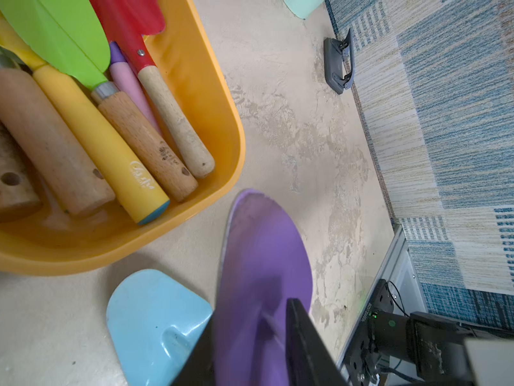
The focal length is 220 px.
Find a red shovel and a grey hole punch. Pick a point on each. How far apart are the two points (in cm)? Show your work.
Red shovel: pixel (131, 19), depth ≈ 16.8 cm
Grey hole punch: pixel (334, 47), depth ≈ 45.3 cm
Offset in the image plane ≈ 29.8 cm
Depth offset = 45.3 - 16.8 = 28.5 cm
Distance = sqrt(offset in the image plane^2 + depth offset^2) = sqrt(29.8^2 + 28.5^2) = 41.2 cm
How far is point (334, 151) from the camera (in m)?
0.415
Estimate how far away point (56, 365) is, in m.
0.134
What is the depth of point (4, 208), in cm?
10.5
